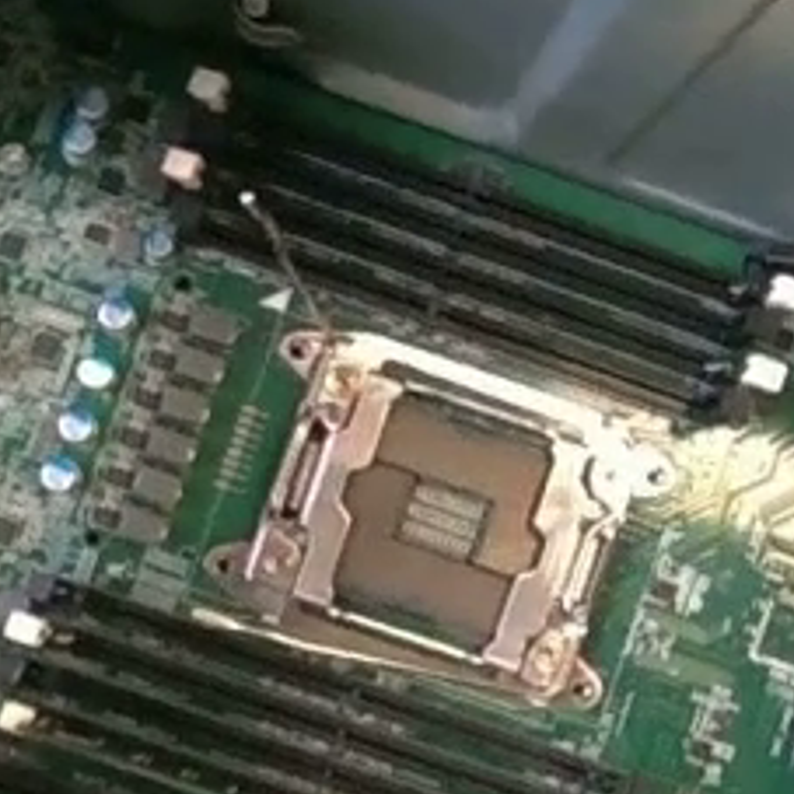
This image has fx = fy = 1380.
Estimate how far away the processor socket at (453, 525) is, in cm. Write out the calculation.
Physical size ~ 8.2 cm
Opposite edges: (281, 470), (600, 573)
Apparent size = sqrt((600 - 281)**2 + (573 - 470)**2) = 335 px
Depth = focal length * physical size / apparent size = 1380 * 8.2 / 335 = 33.8 cm
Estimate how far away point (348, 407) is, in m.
0.34
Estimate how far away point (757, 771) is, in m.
0.34
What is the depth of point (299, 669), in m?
0.34
